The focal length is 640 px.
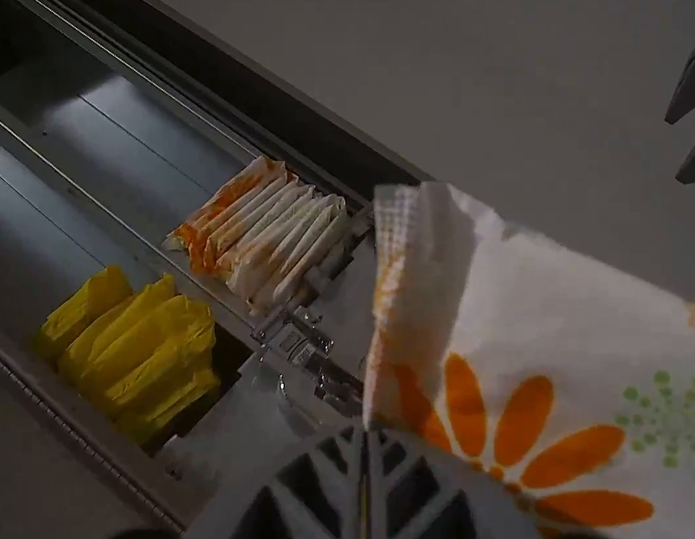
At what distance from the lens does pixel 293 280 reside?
41.2 centimetres

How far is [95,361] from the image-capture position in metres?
0.370

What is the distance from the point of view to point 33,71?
60.9cm

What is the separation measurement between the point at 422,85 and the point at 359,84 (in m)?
0.065

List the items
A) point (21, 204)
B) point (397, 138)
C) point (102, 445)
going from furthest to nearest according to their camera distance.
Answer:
point (397, 138) → point (21, 204) → point (102, 445)

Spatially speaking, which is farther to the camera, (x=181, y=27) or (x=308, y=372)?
(x=181, y=27)

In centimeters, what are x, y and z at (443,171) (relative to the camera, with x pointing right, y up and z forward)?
(8.6, 8.6, 55.9)

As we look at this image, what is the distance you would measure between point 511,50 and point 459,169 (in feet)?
0.649

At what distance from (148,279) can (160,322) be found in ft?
0.178

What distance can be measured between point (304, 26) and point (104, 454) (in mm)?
478

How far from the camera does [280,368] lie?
1.218 ft

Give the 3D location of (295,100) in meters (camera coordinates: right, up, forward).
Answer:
(-0.041, 0.132, 0.496)

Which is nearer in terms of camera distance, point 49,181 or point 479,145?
point 49,181

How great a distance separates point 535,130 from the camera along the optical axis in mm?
613

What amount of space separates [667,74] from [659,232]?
0.553ft

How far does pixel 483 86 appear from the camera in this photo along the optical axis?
640mm

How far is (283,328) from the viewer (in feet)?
1.278

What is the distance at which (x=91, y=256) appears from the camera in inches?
19.41

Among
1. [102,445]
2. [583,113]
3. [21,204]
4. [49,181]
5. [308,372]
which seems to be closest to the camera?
[102,445]

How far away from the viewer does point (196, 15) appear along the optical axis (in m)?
0.624

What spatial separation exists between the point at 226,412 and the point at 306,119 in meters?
0.242

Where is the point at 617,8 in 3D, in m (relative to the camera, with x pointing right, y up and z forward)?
(0.263, 0.253, 0.589)

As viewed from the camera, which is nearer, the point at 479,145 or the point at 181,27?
the point at 181,27
